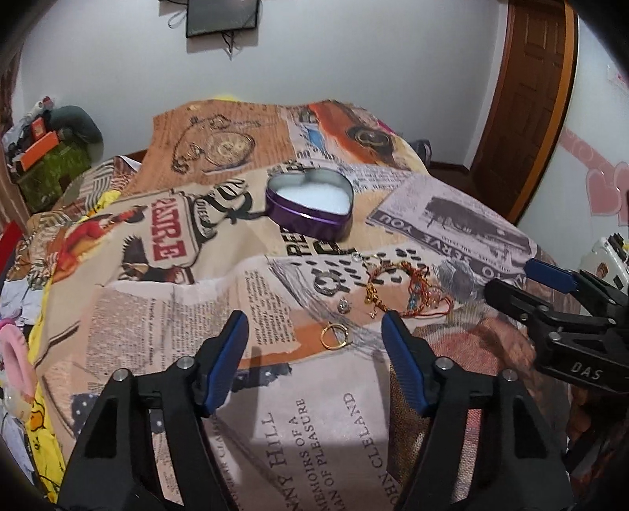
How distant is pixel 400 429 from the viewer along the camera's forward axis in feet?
0.317

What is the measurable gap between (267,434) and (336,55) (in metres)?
1.620

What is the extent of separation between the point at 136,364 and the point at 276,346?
0.368 ft

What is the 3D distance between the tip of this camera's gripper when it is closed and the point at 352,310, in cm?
5.3

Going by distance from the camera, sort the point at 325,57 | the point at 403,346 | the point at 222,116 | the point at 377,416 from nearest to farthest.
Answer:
the point at 403,346 < the point at 377,416 < the point at 222,116 < the point at 325,57

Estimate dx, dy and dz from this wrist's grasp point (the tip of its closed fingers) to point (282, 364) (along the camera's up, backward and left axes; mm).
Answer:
(-34, -7, 20)

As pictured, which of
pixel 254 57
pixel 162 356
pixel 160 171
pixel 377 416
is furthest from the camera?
pixel 254 57

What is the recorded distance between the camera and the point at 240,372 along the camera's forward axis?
12.9cm

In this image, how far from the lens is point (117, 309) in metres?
0.154

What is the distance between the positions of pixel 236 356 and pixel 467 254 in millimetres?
255

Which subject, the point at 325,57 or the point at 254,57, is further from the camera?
the point at 325,57

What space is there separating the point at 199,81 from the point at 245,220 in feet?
4.424

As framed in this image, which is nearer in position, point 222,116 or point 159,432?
point 159,432

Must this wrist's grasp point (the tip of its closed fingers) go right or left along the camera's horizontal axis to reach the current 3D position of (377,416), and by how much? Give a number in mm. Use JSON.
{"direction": "right", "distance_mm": 34}

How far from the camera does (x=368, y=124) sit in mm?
702

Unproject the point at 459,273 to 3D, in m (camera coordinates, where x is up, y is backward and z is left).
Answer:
(-0.021, -0.217, -0.148)

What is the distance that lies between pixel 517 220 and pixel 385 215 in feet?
3.840

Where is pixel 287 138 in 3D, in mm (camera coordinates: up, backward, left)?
(283, -542, 67)

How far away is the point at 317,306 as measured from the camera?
0.176 m

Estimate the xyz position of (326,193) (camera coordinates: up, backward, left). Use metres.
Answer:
(0.070, -0.273, -0.013)

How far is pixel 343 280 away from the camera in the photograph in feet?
0.660

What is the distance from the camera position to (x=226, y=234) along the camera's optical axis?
0.775 ft

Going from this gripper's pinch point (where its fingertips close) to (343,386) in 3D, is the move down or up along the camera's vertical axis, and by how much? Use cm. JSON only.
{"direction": "down", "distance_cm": 4.2}

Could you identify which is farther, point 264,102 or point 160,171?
point 264,102

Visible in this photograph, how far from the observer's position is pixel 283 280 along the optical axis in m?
0.191

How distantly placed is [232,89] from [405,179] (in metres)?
1.279

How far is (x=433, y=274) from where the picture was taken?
21.6 centimetres
